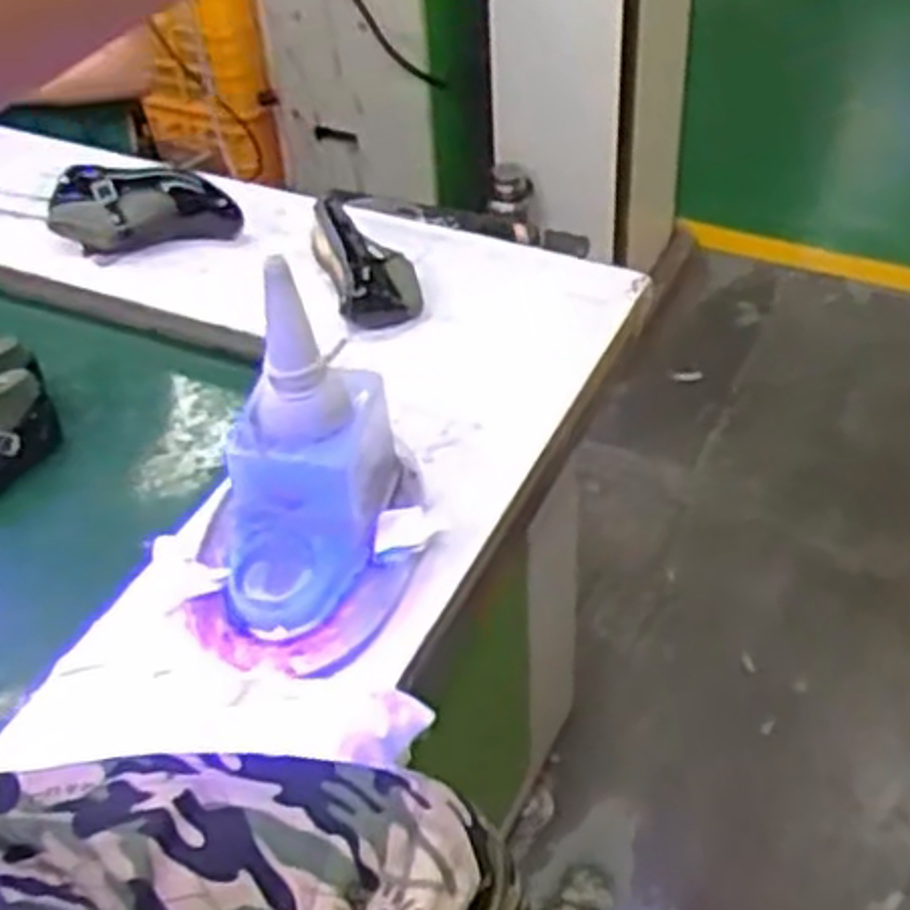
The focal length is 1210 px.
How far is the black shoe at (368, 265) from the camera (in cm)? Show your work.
Edge pixels: (332, 193), (393, 327)
Real span across the line of sight ≈ 15.6 cm
Apparent span = √((393 − 332)² + (327 − 193)²) = 147 px
Depth = focal length × real span ÷ apparent span = 1210 × 15.6 ÷ 147 = 128.4 cm
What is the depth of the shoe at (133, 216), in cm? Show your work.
Edge pixels: (47, 210), (243, 214)
Real span across the line of sight ≈ 22.0 cm
Apparent span = √((243 − 47)² + (214 − 210)²) = 196 px
Depth = focal length × real span ÷ apparent span = 1210 × 22.0 ÷ 196 = 135.8 cm
